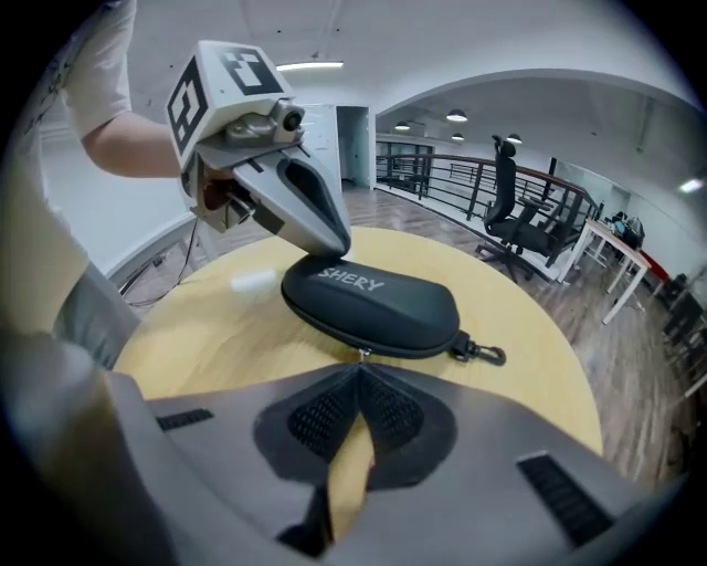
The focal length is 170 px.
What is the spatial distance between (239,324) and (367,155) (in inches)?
206.82

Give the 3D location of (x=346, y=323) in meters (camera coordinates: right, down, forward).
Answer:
(-0.008, 0.029, 0.111)

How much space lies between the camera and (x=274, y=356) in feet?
0.435

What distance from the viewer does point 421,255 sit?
0.256 meters

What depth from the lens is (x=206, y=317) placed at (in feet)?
0.547

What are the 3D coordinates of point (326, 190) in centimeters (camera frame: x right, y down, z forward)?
(-2.8, -7.9, 13.5)

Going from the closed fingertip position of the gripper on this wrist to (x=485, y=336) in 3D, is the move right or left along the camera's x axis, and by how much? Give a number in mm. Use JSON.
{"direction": "right", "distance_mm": 132}

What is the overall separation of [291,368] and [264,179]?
145mm

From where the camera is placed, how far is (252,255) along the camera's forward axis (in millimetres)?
278

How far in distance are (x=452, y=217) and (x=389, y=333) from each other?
284.1 centimetres

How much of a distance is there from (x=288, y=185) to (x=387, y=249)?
198mm

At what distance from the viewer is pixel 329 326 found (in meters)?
0.115

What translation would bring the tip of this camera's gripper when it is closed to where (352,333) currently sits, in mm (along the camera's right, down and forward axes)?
(3, -18, 3)

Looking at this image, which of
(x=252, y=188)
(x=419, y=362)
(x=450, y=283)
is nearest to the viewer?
(x=252, y=188)

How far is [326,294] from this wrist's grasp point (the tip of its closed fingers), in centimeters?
4.8

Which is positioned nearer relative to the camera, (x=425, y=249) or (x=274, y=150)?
(x=274, y=150)

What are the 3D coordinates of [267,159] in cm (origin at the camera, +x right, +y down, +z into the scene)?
(-6.6, -8.8, 9.7)

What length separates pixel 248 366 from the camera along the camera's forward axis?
12.4 centimetres

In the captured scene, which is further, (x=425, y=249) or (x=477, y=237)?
(x=477, y=237)

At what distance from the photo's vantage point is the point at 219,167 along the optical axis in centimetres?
7.6

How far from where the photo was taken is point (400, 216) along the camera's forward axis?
2.552 m

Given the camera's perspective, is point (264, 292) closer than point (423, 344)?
No

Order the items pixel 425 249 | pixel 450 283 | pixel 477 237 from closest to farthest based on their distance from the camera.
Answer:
pixel 450 283 → pixel 425 249 → pixel 477 237

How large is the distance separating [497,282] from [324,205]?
0.243 m

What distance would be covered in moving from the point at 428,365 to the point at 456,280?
0.132 metres

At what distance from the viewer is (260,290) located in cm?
20.5
